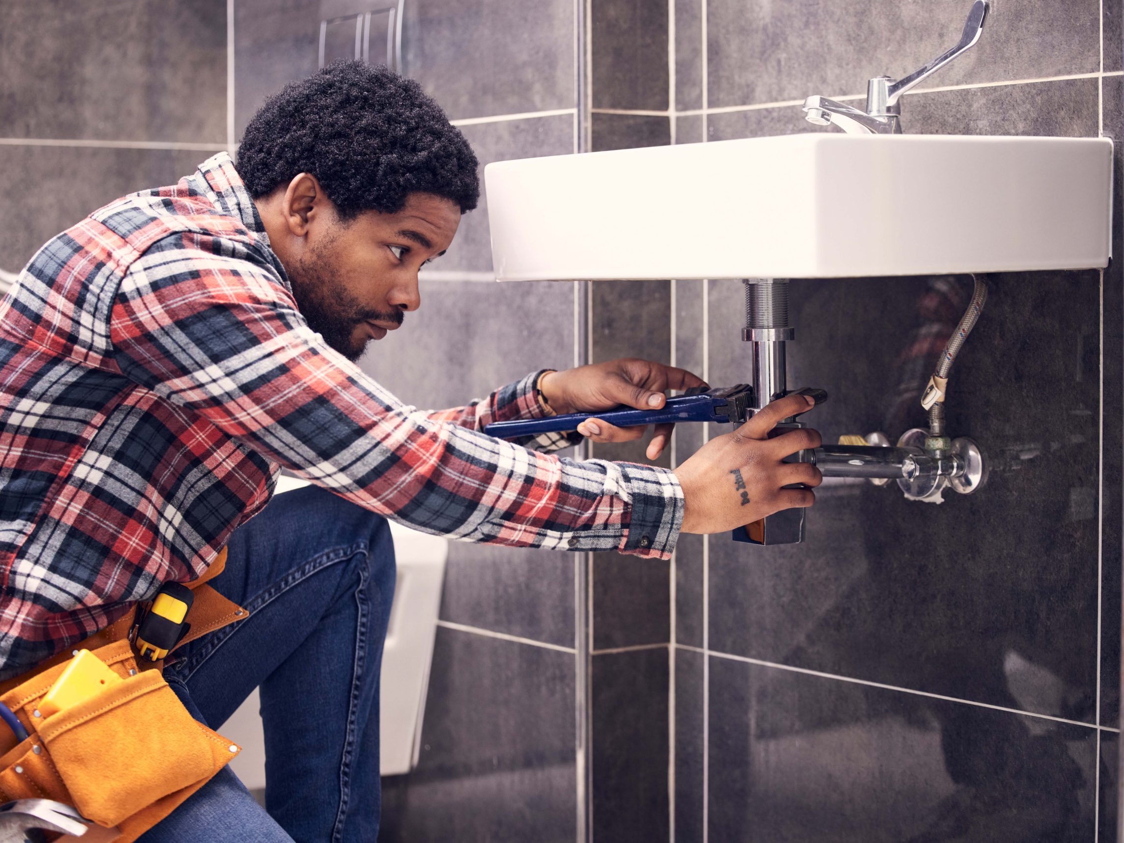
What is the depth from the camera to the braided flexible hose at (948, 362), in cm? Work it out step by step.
Opposite edges: (981, 273), (930, 434)
Actual size across the line of sight ≈ 17.5 cm
Size in the image = sqrt((981 - 930)^2 + (434 - 273)^2) = 169 px
Focal length ≈ 1200 px
Distance from the camera = focal length * actual size / size in the image = 1200 * 17.5 / 169 = 124.3 cm
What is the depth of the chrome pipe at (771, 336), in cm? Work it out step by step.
Opposite edges: (765, 279), (765, 406)
Actual size across the line of sight ≈ 12.9 cm
Size in the image = 406 - 279 = 127 px
Distance from the camera = focal length * actual size / size in the image = 1200 * 12.9 / 127 = 121.9 cm
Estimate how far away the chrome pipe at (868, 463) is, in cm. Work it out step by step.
Opposite edges: (813, 452), (923, 455)
Actual size across the line of sight ≈ 11.6 cm
Size in the image = sqrt((923 - 813)^2 + (455 - 452)^2) = 110 px
Distance from the camera = focal length * actual size / size in the image = 1200 * 11.6 / 110 = 126.5 cm
